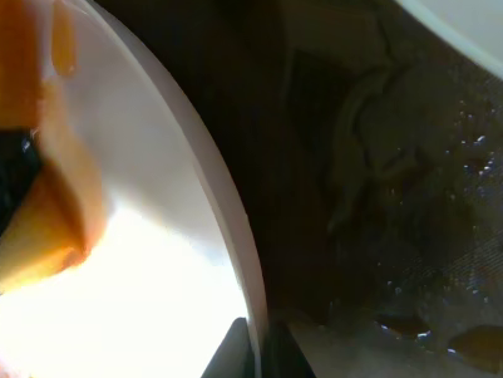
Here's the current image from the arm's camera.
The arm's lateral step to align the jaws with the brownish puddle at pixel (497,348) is 5 centimetres right.
